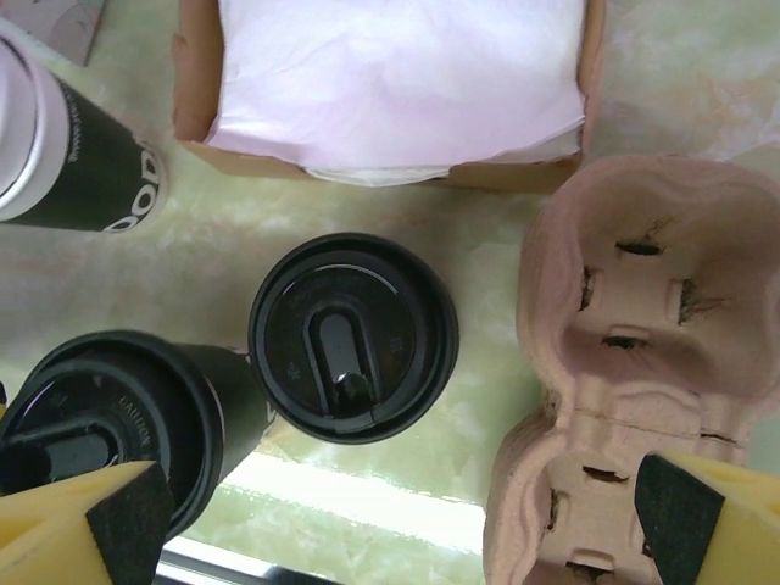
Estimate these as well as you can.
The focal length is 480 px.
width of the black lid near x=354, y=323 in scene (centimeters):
8.2
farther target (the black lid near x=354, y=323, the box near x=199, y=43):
box
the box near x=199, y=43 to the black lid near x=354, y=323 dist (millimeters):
188
